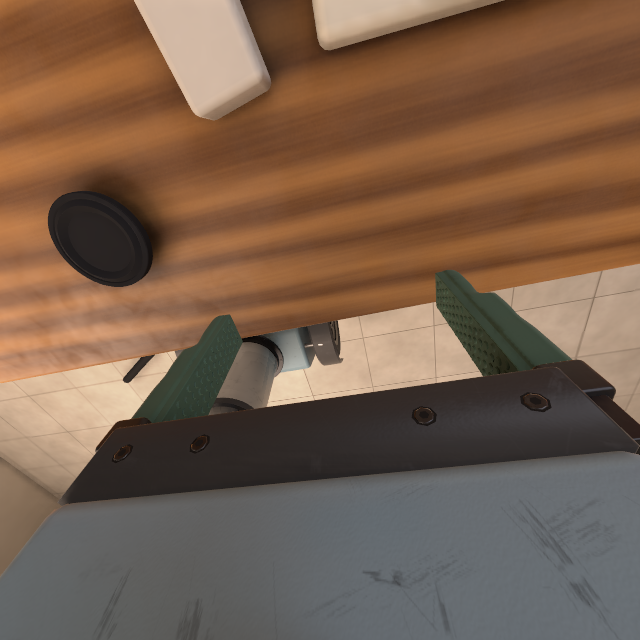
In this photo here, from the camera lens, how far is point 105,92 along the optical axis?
230 mm

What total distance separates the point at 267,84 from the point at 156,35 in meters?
0.074

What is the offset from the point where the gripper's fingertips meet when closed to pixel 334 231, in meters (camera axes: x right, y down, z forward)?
(0.009, -0.085, 0.130)

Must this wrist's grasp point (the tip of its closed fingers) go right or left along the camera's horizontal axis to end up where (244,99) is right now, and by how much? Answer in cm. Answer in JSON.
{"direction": "left", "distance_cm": 6.4}

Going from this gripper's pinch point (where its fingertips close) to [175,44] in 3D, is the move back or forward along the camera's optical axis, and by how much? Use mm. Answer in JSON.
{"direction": "forward", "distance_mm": 31}

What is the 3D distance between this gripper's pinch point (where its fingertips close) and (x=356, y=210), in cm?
15.9

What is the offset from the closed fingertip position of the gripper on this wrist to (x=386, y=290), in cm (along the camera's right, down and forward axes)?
(7.0, -2.8, 16.2)

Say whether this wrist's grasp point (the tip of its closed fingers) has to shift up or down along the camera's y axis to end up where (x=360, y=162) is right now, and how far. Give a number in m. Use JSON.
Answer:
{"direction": "up", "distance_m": 0.136}

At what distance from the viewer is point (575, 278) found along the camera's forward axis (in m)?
1.103

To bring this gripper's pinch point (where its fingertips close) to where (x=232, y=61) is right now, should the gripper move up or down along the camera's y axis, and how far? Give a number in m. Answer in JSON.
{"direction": "up", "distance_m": 0.169}

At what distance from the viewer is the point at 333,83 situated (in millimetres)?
222

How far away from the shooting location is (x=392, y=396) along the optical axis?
0.205 ft

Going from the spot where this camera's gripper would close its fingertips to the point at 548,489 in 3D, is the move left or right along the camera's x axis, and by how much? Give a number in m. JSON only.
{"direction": "right", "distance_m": 0.027}

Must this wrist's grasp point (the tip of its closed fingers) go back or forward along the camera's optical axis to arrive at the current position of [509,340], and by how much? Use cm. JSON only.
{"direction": "back", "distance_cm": 6.7}

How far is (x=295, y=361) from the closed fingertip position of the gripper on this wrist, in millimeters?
765

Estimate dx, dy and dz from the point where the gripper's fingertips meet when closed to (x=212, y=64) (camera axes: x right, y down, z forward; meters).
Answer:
(-0.079, -0.168, 0.036)

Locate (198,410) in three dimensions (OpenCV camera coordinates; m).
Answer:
(-0.050, 0.037, 0.114)

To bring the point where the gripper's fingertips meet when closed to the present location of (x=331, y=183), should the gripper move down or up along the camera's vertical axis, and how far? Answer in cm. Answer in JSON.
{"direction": "up", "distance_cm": 12.2}

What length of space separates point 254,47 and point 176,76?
0.189 feet

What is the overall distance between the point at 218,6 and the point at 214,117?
63 mm
